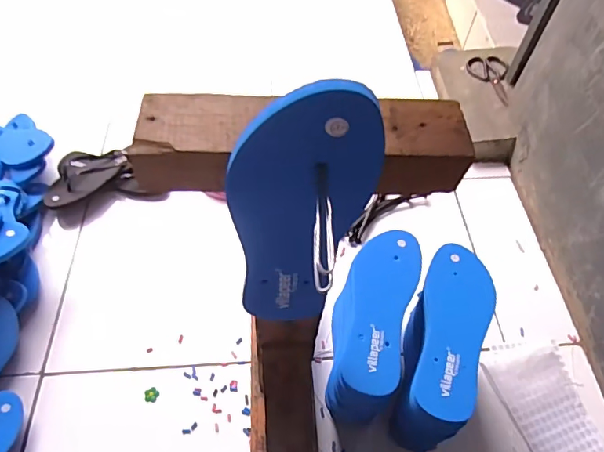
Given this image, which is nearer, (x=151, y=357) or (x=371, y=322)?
(x=371, y=322)

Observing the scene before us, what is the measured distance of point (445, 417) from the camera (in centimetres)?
52.2

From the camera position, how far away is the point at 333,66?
4.253 ft

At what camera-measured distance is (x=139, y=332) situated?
81.0cm

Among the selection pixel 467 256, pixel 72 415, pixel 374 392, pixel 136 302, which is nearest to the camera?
pixel 374 392

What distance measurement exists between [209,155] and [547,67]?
85.2 centimetres

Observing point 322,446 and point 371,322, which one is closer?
point 371,322

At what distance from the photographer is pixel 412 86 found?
1.198 metres

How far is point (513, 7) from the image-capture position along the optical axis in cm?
138.9

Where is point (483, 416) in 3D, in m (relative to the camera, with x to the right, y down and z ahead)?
(0.287, 0.301, 0.724)

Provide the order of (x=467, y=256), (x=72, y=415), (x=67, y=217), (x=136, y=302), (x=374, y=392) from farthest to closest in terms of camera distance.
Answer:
1. (x=67, y=217)
2. (x=136, y=302)
3. (x=72, y=415)
4. (x=467, y=256)
5. (x=374, y=392)

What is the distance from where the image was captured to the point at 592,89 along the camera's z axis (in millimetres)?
773

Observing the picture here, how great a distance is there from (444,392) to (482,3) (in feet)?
4.329

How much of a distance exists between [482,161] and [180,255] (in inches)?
27.64

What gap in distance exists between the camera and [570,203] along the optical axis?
2.753 feet

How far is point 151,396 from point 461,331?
494mm

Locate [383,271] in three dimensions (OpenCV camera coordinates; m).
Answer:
(0.113, 0.063, 0.632)

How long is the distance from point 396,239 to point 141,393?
0.475 m

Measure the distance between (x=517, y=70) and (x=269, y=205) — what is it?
0.966m

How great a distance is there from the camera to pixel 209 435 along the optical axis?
71.1cm

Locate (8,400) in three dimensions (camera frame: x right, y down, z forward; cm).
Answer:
(-43.7, 26.1, 68.6)

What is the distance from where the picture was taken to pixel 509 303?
0.849m

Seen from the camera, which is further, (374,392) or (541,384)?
(541,384)
